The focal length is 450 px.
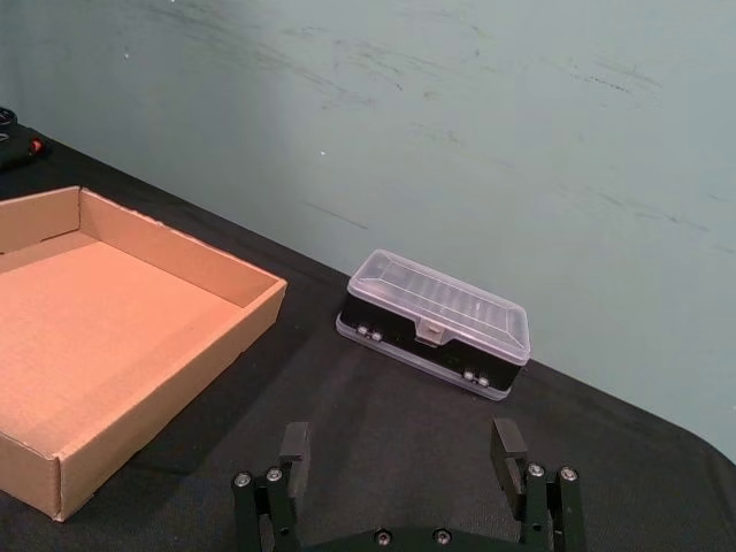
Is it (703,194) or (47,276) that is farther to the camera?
(703,194)

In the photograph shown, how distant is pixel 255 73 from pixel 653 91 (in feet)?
1.849

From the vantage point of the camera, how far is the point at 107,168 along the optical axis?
515mm

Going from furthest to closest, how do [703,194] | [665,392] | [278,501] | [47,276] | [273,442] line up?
[665,392], [703,194], [47,276], [273,442], [278,501]

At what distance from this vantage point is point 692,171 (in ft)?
1.852

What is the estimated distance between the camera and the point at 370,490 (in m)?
0.261

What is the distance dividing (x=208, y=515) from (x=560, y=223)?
581 mm

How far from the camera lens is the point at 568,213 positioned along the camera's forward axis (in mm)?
632

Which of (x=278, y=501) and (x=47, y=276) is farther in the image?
(x=47, y=276)

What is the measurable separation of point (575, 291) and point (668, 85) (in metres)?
0.287

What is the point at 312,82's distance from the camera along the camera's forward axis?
69.3 centimetres

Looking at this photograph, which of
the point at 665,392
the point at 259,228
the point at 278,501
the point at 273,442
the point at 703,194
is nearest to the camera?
the point at 278,501

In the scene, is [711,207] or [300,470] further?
[711,207]

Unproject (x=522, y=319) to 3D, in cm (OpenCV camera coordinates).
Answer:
(14.0, 3.8, 40.8)

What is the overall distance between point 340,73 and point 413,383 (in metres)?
0.506

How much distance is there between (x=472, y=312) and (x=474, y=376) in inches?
2.19

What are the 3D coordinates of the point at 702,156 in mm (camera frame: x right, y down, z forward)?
(415, -149, 556)

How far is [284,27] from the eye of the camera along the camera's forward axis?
679 millimetres

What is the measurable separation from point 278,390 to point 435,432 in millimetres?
114

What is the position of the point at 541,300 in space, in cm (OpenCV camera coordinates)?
(26.5, 3.7, 68.8)

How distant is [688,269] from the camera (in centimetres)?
60.3

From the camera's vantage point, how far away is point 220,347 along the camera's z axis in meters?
0.278

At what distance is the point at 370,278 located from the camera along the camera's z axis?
1.249 feet
